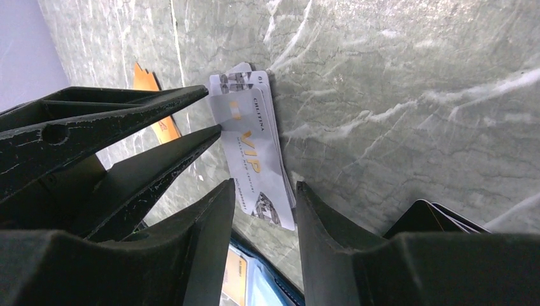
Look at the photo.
What's the approach-axis offset to the orange-gold credit card located at (145, 83) from the fingertips?
Around 132 mm to go.

For alignment with the orange-gold credit card located at (145, 83), is a rightward move of the end effector required?
no

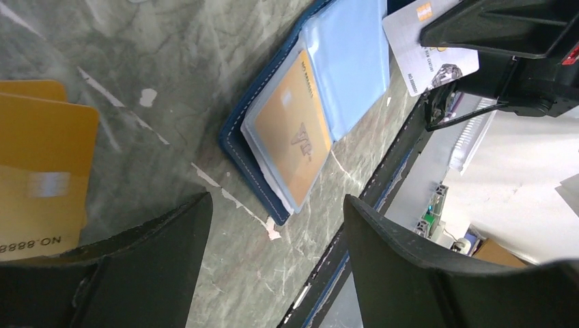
What's the approach-axis offset to the card holder located at (336, 34) from the fingertips?
Around 86 mm to go.

For alignment with the card holder located at (336, 34), is a rightward move of the end effector required?
yes

